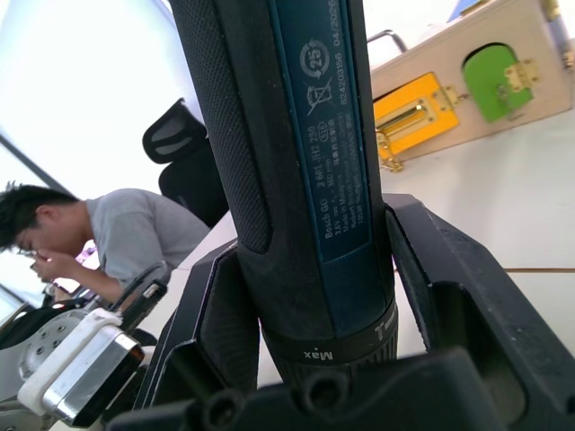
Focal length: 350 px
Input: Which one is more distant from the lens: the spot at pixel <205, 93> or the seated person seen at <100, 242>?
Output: the seated person seen at <100, 242>
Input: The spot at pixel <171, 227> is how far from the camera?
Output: around 986mm
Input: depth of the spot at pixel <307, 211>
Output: around 65mm
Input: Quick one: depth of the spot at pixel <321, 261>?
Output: around 70mm
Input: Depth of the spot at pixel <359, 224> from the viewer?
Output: around 72mm
